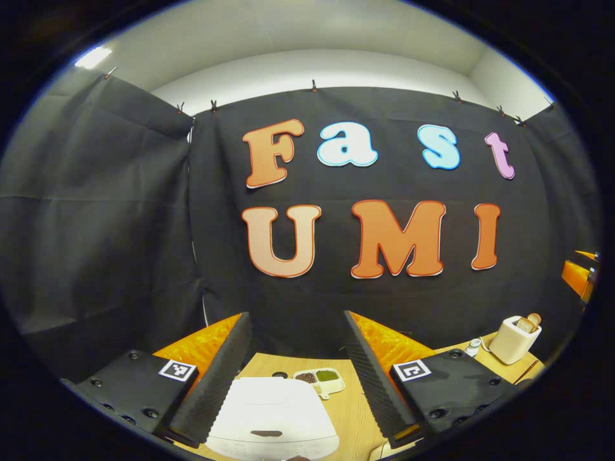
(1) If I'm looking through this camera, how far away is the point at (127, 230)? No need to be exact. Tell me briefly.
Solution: Looking through the camera, the point at (127, 230) is about 52cm away.
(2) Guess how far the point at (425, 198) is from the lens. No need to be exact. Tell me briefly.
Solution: From the lens, the point at (425, 198) is about 67cm away.
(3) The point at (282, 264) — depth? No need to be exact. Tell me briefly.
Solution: The estimated depth of the point at (282, 264) from the camera is 80cm.
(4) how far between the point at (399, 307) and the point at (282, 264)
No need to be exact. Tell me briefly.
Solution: From the point at (399, 307) to the point at (282, 264) it is 50cm.
